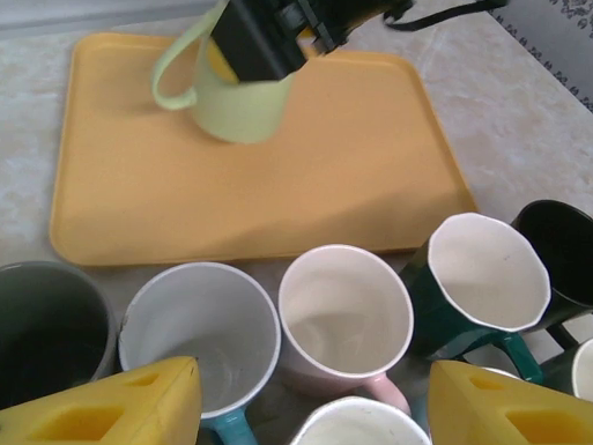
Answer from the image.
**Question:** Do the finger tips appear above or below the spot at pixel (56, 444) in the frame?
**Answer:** above

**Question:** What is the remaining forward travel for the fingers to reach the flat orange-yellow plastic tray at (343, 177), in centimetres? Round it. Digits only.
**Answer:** 35

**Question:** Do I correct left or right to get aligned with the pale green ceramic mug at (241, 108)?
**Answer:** left

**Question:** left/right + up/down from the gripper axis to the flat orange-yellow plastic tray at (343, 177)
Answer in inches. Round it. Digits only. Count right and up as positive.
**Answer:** 1, -4

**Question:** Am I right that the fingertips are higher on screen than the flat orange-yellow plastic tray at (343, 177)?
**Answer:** no

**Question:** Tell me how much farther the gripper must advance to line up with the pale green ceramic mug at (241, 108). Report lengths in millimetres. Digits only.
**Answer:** 299

